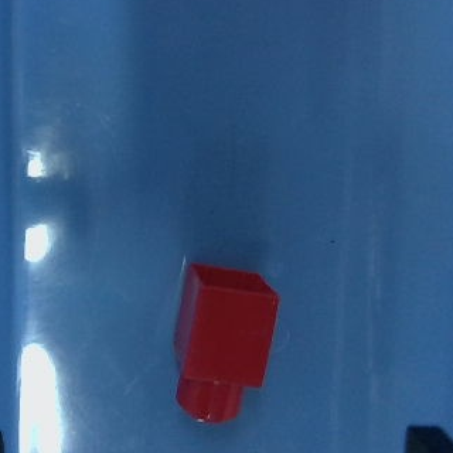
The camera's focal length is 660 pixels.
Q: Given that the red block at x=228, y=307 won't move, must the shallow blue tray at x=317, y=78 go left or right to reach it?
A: Left.
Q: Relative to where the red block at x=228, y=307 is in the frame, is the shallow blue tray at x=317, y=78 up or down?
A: Up.
